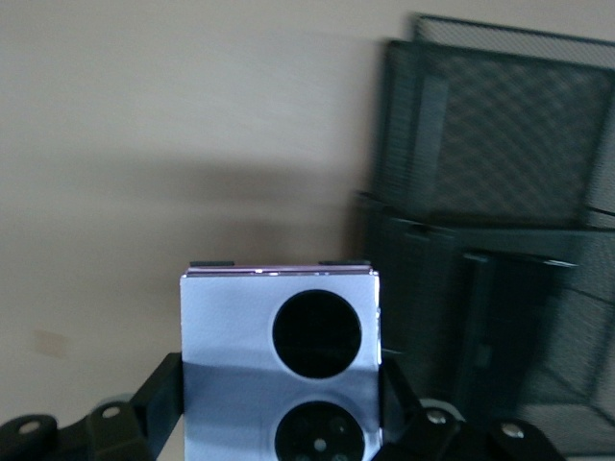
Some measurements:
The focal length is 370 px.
> What's the 3D distance pixel [533, 128] to pixel [137, 363]?
45.4 cm
> What's the 3D distance pixel [513, 133] to pixel [557, 218]?
10.7 cm
> What's the 3D distance pixel [40, 255] to pixel [596, 351]?
53.9 cm
